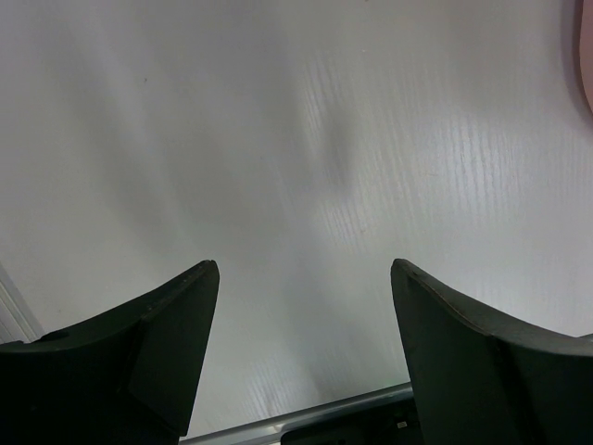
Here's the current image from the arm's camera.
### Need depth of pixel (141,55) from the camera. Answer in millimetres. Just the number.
196

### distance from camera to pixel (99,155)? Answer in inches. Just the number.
8.4

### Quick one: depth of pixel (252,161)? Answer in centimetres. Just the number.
21.9

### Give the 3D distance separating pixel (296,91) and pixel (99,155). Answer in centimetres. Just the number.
12.2

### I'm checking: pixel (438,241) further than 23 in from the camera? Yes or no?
no

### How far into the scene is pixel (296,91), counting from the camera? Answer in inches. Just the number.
8.1

